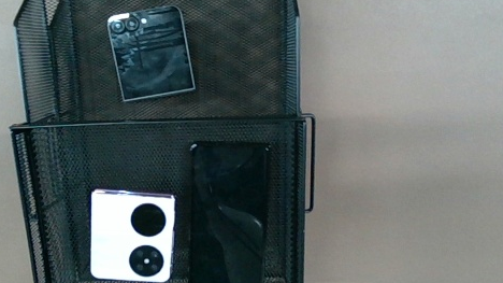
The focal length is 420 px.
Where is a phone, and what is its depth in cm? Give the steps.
Location: (149, 45)
Edges: (142, 10), (159, 96)
Span in pixels = sqrt((159 - 142)^2 + (96 - 10)^2) = 88 px
True span: about 8.3 cm
Distance = focal length * true span / span in pixels = 420 * 8.3 / 88 = 39.6 cm
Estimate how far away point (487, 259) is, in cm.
53.2
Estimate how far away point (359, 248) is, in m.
0.530
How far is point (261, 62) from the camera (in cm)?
48.1
